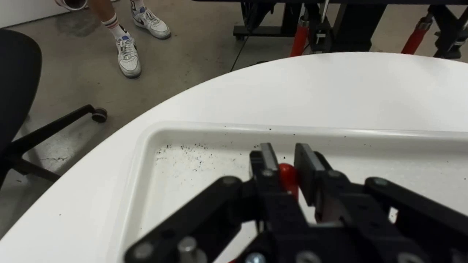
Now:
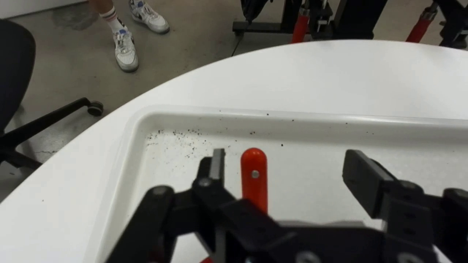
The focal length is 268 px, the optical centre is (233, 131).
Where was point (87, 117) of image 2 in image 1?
[91, 123]
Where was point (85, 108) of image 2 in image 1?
[90, 115]
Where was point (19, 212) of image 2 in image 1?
[38, 225]
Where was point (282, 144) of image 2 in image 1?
[284, 157]
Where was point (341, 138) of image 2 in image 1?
[340, 151]
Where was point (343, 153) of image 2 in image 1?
[341, 165]
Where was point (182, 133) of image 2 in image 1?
[189, 147]
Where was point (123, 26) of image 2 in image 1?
[125, 32]
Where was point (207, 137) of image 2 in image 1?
[213, 151]
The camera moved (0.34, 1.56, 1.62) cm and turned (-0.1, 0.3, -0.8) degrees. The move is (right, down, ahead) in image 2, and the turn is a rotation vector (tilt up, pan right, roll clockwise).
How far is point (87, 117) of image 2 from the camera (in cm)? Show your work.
Match in image 1: (91, 123)
Lens distortion: small
Corrected for the turn = (91, 123) rotated by (0.1, -0.3, 0.8) degrees = (89, 121)
Parallax in y = 121 - 117 = 4 px, too small to triangulate
Depth by eye ≈ 121.7 cm
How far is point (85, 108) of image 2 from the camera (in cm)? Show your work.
Match in image 1: (90, 115)
Lens distortion: small
Corrected for the turn = (90, 115) rotated by (0.1, -0.3, 0.8) degrees = (88, 112)
Parallax in y = 112 - 108 = 4 px, too small to triangulate
Depth by eye ≈ 124.1 cm
